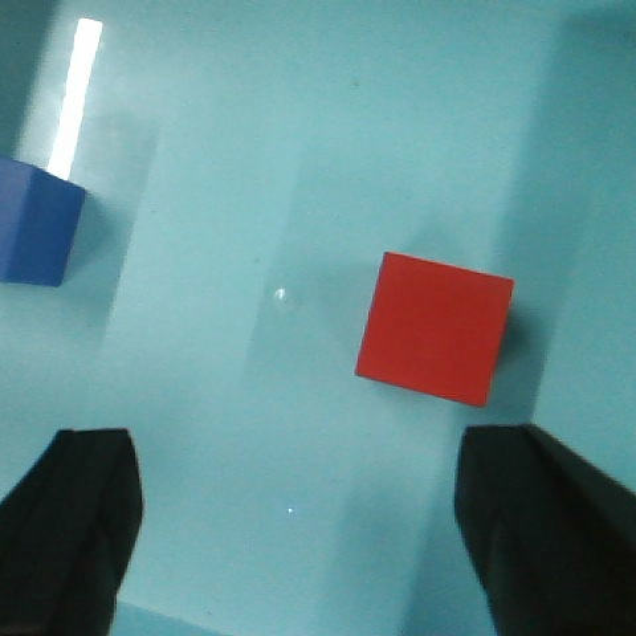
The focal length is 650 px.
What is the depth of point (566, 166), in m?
0.22
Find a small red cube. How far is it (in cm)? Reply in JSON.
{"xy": [437, 314], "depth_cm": 19.0}
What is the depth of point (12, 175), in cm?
20.2
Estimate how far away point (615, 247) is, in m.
0.22
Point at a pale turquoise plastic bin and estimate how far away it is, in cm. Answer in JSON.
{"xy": [266, 145], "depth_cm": 23.2}
